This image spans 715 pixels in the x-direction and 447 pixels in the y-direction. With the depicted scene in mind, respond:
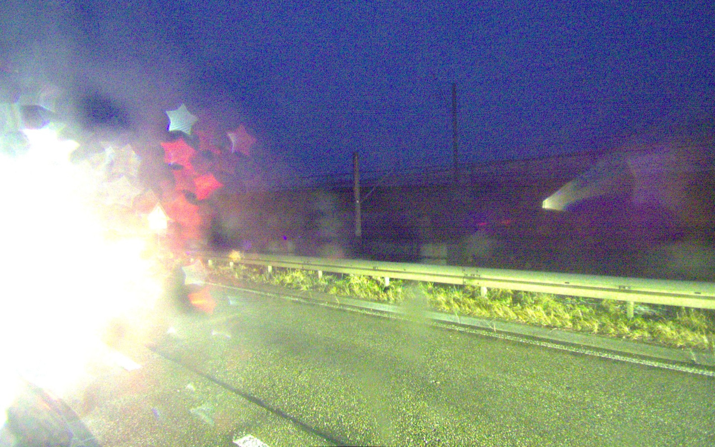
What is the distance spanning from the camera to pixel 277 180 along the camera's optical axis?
27502 mm

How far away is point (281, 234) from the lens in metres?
31.9

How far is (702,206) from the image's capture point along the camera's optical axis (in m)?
13.4

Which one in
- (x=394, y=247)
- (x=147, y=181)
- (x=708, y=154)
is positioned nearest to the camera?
(x=147, y=181)

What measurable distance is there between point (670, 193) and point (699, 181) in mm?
814

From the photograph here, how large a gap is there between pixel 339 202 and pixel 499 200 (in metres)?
9.93

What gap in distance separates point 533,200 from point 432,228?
6.46 meters

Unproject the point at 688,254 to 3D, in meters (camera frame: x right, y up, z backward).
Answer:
(16.26, -1.52, -17.98)

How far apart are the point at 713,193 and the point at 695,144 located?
787 centimetres

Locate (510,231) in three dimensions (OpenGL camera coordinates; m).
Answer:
(10.22, -0.55, -23.95)

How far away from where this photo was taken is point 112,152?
15.1m

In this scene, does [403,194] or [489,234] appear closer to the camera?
[403,194]

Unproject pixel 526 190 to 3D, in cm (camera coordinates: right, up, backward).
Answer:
(741, 132, -1578)

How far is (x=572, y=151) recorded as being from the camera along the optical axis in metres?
21.2

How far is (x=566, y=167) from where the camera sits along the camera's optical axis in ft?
70.6

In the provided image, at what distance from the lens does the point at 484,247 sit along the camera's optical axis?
82.6ft

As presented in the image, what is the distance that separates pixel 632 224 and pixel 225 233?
4511cm

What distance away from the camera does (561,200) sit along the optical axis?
15.6 meters

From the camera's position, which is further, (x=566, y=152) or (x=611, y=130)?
(x=566, y=152)

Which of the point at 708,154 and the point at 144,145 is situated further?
the point at 708,154

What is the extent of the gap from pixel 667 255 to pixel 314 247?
90.9 feet

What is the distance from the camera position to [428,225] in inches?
846

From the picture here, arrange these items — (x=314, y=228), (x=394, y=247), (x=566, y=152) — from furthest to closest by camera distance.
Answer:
(x=314, y=228) > (x=394, y=247) > (x=566, y=152)
